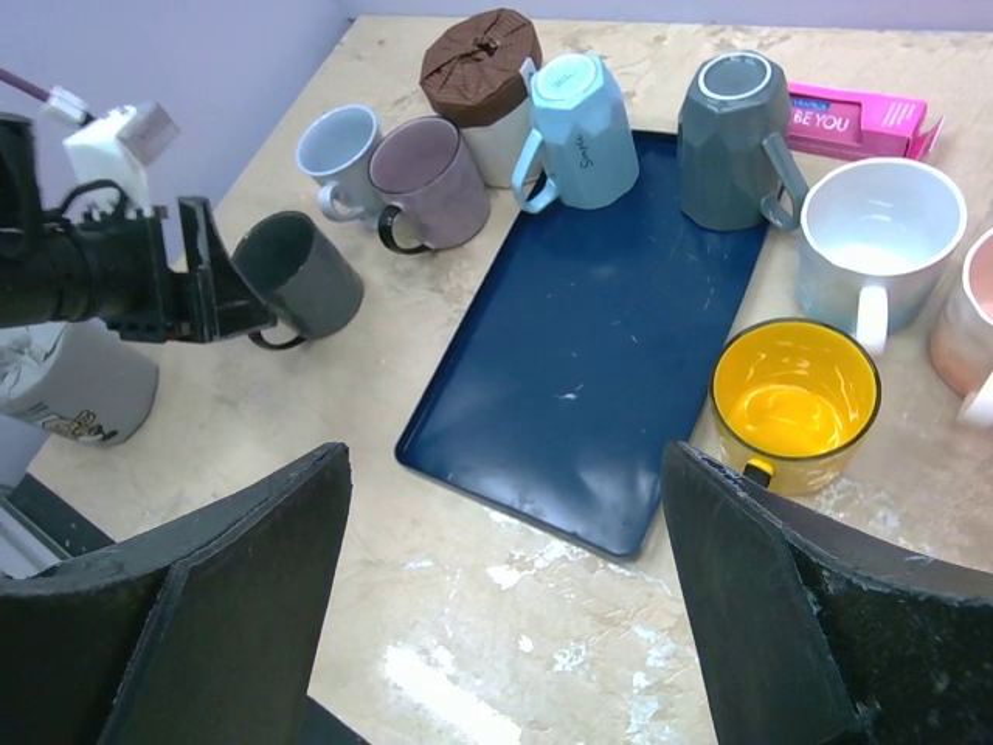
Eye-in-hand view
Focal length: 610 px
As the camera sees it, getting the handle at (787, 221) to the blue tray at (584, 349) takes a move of 0.15 m left, 0.10 m down and 0.03 m forward.
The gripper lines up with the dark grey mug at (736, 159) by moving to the right.
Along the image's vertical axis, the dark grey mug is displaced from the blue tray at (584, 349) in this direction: up.
